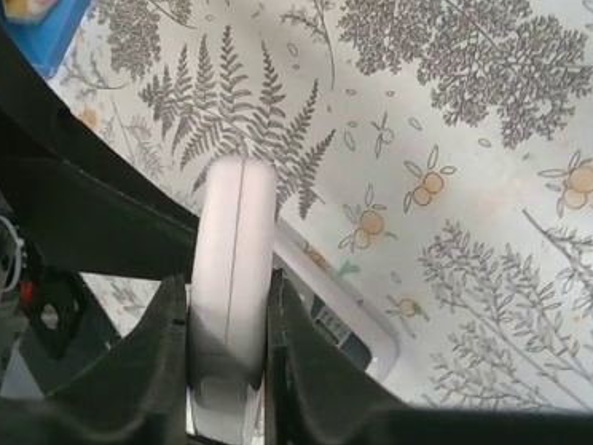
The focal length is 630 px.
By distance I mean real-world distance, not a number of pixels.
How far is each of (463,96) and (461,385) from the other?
12.5 cm

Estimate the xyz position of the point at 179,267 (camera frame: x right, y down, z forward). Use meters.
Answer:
(-0.038, 0.014, 0.200)

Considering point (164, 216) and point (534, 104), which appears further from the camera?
point (534, 104)

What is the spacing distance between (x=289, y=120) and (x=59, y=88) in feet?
0.75

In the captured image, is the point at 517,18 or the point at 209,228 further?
the point at 517,18

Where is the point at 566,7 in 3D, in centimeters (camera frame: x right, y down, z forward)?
(10.2, -8.2, 24.5)

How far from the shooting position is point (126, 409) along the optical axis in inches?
2.87

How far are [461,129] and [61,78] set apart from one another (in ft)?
1.06

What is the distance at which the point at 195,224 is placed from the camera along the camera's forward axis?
0.19m

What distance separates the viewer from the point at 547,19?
0.25m

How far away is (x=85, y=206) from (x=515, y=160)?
0.565 feet

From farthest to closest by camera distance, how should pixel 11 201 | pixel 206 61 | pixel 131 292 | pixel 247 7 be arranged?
pixel 131 292 > pixel 206 61 > pixel 247 7 > pixel 11 201

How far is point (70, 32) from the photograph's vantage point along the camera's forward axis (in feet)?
1.47

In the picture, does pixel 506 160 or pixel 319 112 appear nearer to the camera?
pixel 506 160

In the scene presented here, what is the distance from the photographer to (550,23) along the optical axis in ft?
0.81

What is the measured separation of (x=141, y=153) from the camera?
0.41m

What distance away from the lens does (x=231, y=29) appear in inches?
13.83

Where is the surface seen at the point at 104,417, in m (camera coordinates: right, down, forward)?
(-0.022, 0.022, 0.070)

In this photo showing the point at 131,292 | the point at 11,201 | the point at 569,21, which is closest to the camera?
the point at 11,201

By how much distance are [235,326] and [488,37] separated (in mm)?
193

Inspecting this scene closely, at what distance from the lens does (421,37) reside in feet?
0.92

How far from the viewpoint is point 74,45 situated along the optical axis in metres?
0.45

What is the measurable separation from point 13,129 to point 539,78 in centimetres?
19.7
